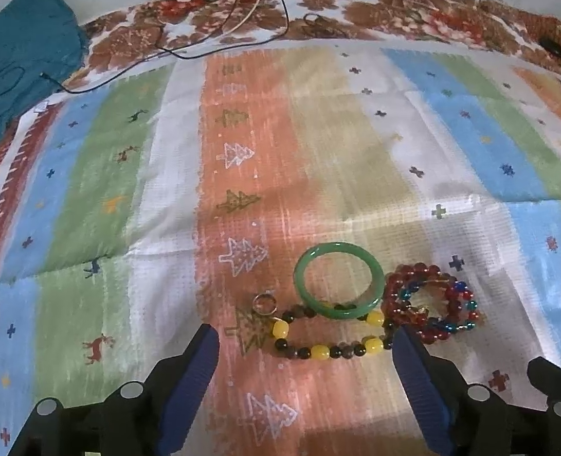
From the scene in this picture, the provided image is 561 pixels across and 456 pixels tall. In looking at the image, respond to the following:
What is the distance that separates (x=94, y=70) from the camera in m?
0.54

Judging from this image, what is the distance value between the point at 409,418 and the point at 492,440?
170 mm

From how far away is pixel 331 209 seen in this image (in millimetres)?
294

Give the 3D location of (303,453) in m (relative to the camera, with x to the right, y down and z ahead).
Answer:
(0.013, 0.154, 0.178)

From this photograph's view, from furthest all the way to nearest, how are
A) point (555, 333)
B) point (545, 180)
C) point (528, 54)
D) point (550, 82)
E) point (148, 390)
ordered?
point (528, 54) → point (550, 82) → point (545, 180) → point (555, 333) → point (148, 390)

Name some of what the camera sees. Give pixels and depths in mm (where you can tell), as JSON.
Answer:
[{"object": "small ring", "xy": [265, 304]}, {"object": "green bangle", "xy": [339, 280]}, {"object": "teal garment", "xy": [17, 61]}, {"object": "striped cloth", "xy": [248, 143], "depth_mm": 354}, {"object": "yellow-and-dark bead bracelet", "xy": [325, 336]}, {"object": "red-and-blue bead bracelet", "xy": [433, 305]}]

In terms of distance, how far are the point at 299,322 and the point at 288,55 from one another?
1.445ft

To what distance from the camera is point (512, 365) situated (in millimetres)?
194

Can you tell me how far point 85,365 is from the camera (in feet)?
0.70

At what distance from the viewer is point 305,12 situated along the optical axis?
58.8cm

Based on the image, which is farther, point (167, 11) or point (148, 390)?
point (167, 11)

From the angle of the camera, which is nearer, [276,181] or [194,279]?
[194,279]

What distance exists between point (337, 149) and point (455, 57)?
16.77 inches

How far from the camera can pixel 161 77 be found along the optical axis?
46.3 centimetres

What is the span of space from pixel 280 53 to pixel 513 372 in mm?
550

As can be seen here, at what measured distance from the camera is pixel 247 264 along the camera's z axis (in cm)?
26.6

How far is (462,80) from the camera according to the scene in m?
0.45

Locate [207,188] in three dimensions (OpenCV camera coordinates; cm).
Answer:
(-7.5, -4.1, 31.9)
